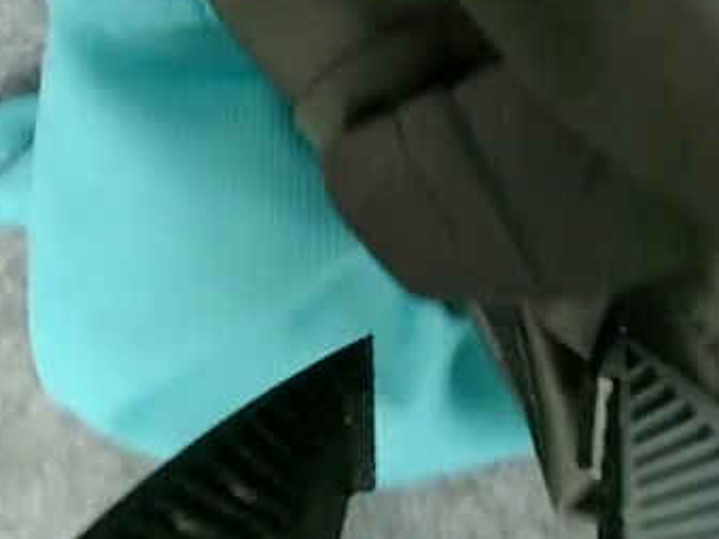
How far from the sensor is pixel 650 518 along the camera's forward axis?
9.2cm

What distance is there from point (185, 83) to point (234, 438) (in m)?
0.054

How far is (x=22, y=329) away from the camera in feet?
0.539

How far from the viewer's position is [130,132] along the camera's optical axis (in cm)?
13.4

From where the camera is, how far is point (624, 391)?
0.108 m

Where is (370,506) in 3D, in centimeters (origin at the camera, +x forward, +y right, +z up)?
(15.7, 0.2, -3.8)

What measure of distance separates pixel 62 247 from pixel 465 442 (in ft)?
0.217

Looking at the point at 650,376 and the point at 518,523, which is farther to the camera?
the point at 518,523

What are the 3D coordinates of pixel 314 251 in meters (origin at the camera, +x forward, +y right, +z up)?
(0.137, -0.006, 0.003)

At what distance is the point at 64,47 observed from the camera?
0.136 meters

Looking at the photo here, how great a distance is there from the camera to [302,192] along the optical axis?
13.6 cm

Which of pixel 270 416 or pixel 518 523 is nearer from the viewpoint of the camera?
pixel 270 416

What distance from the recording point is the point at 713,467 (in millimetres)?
97

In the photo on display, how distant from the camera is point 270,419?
113mm

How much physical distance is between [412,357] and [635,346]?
0.124ft

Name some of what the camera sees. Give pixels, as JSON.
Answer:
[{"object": "teal shirt", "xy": [172, 249]}, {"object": "dark olive shirt", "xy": [597, 98]}]

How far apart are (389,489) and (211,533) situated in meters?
0.063
